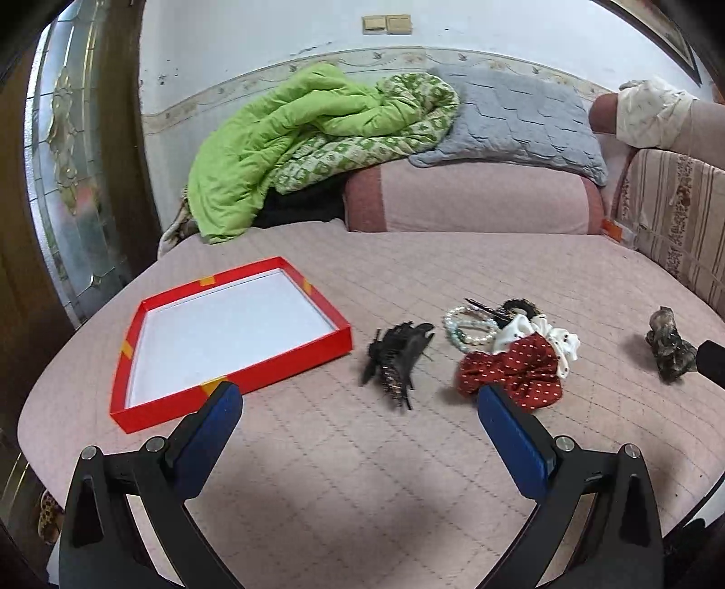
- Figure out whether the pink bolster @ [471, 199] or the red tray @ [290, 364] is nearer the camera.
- the red tray
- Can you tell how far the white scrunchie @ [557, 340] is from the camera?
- 22.1 centimeters
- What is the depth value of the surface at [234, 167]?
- 62.6 centimeters
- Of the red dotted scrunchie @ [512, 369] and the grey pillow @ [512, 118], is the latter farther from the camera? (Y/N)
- Y
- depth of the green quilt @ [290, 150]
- 68.1 centimeters
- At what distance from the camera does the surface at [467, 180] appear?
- 62.0 centimeters
